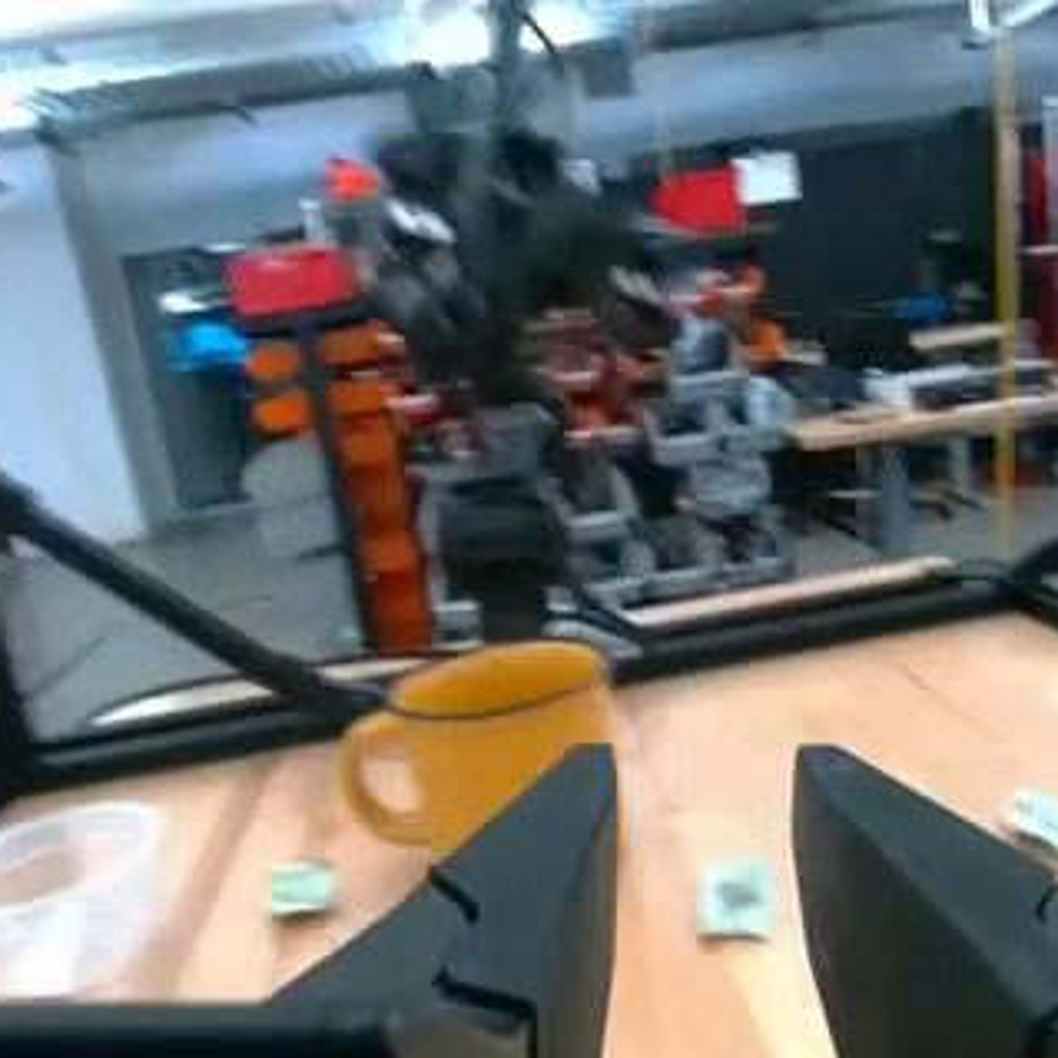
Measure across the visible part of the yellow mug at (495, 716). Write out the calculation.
Real span: about 14.4 cm
Endpoints: (356, 814), (592, 649)
Span in the image = sqrt((592 - 356)^2 + (814 - 649)^2) = 288 px
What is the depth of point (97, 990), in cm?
48.1
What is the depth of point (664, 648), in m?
0.76
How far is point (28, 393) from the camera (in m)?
4.94
